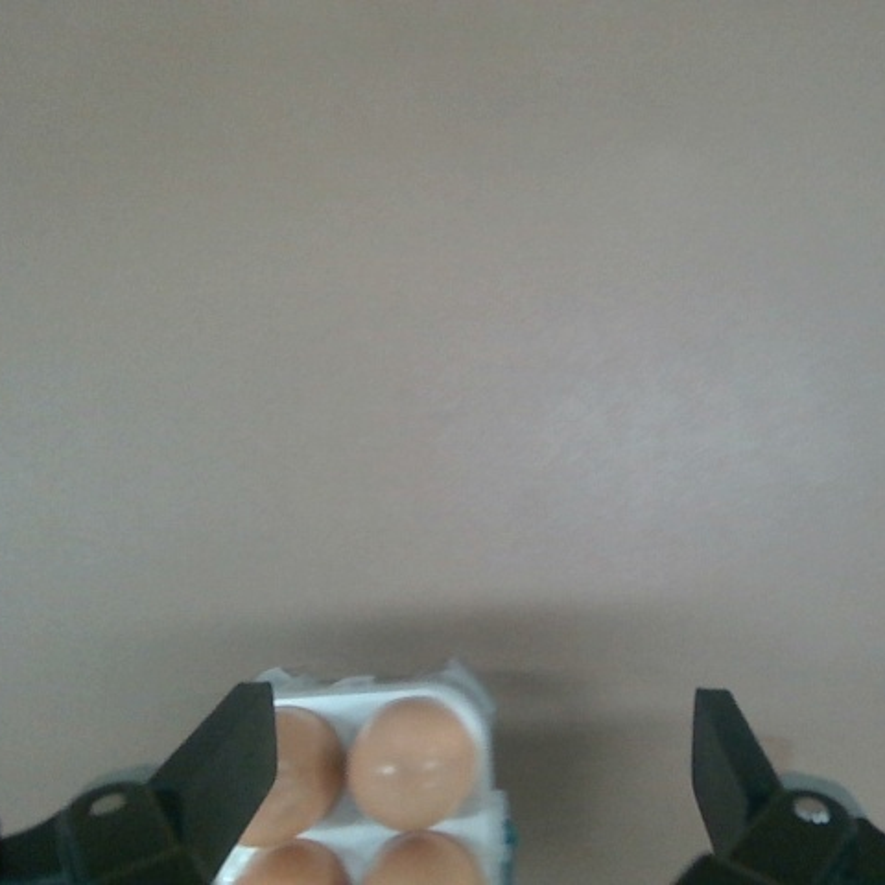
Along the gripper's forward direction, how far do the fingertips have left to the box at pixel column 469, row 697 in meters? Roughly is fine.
Around 0.10 m to go.
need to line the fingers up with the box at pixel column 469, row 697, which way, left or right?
Left, as far as I can tell.
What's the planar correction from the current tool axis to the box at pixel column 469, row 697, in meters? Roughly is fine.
It's 0.01 m left and 0.05 m down in the gripper's frame.
